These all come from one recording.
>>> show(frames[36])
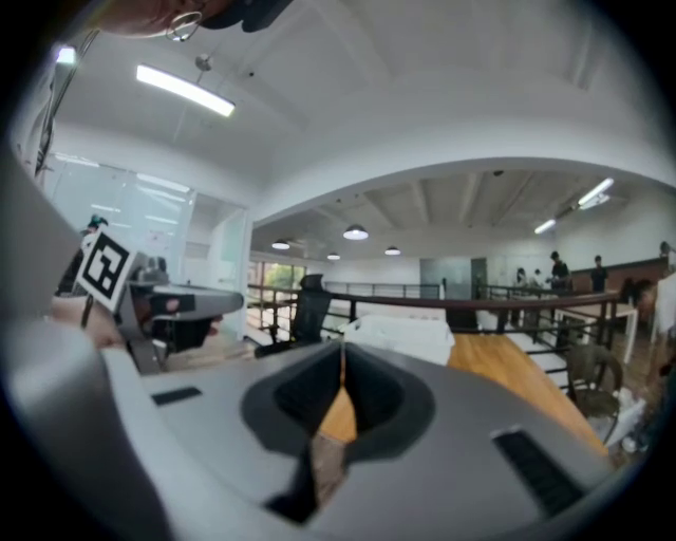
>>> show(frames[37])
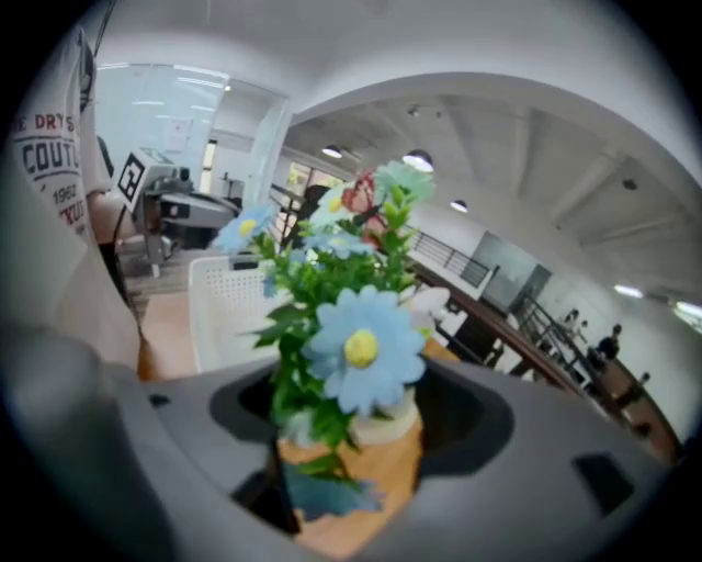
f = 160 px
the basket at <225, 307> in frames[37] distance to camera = 0.38 m
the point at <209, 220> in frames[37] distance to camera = 0.16 m
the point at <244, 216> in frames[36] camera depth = 2.61 m
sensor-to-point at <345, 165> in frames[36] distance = 1.69 m
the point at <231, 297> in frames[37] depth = 0.38 m
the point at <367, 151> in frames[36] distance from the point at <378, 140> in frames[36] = 0.20 m
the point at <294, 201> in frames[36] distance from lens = 2.13 m
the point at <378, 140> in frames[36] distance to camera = 1.49 m
